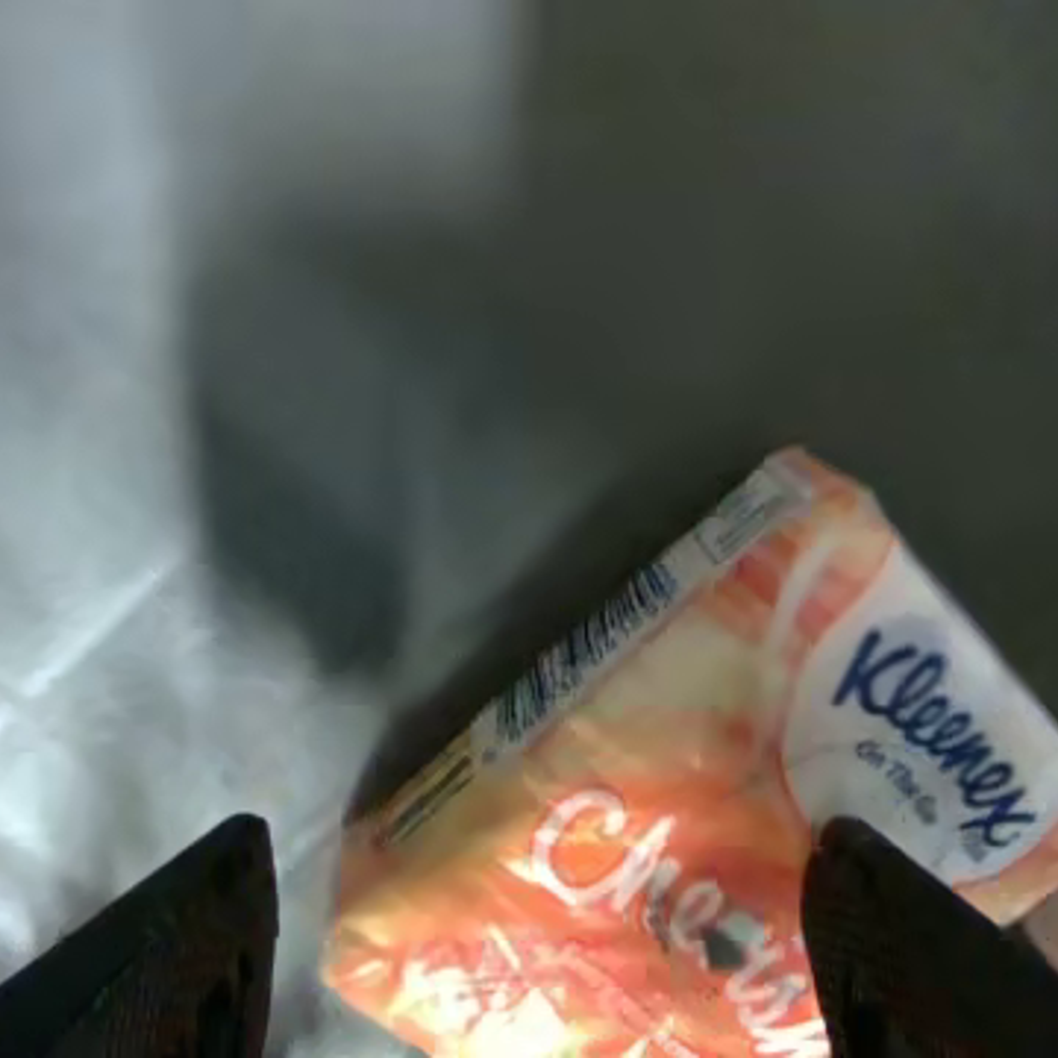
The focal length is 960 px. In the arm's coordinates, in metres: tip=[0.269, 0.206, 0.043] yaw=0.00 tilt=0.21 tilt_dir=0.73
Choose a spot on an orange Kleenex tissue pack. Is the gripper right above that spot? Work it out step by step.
Orange Kleenex tissue pack: pixel (733, 780)
Spot straight below the gripper: (522, 853)
Error right in the picture ≈ 0.021 m
Error up in the picture ≈ 0.008 m
Picture right, in the arm's axes = (cos(yaw), sin(yaw)) = (cos(0.00), sin(0.00)) = (1.000, 0.000)
Picture up, in the arm's axes = (-sin(yaw), cos(yaw)) = (0.000, 1.000)
Move = error right · picture right + error up · picture up = 0.021 · (1.000, 0.000) + 0.008 · (0.000, 1.000) = (0.021, 0.008) m
New position = tip + move = (0.269, 0.206) + (0.021, 0.008) = (0.290, 0.214) m
Distance to move = √(0.021² + 0.008²) = 0.022 m
Lined up (within 0.02 m)? 0.022 ≥ 0.02, so no
